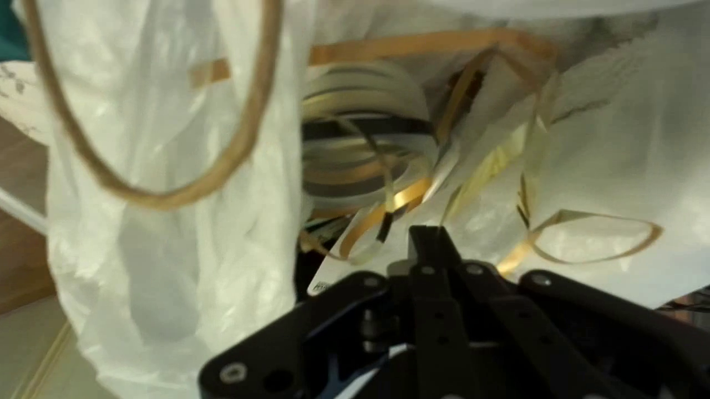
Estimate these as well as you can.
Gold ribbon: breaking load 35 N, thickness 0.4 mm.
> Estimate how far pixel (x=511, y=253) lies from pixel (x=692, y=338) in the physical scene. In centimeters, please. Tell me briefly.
About 9.8 centimetres.
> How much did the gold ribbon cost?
I can't tell the ribbon's price from the photo.
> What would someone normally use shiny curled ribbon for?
It is normally used to decorate and tie up gifts.
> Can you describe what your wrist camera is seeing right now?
Curled gold and pale ribbons lie among crinkled, whitish plastic bags. A tan cord-like loop hangs over the plastic on the left, and a black gripper reaches in from the bottom.
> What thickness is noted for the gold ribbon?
0.4 mm
